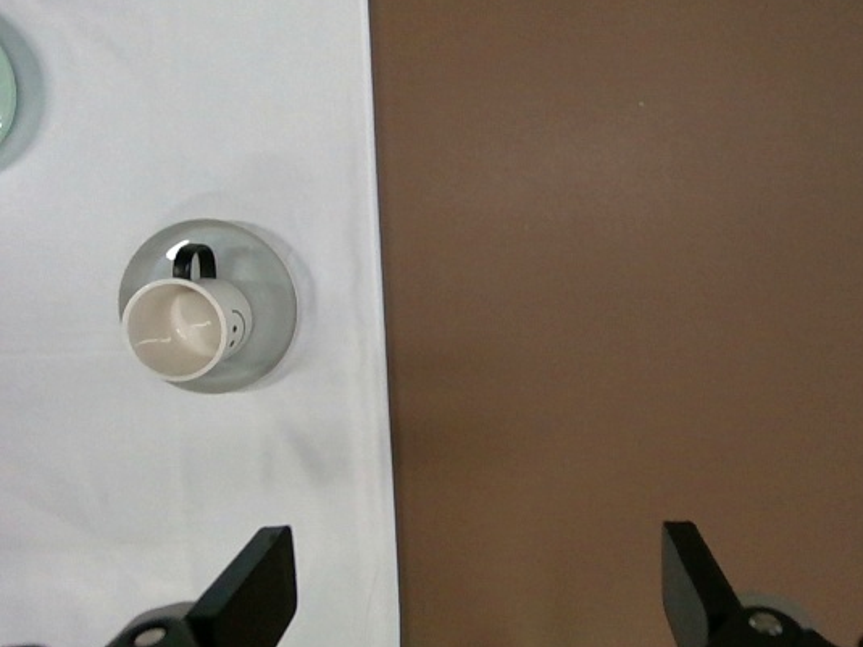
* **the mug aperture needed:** 11.5 centimetres
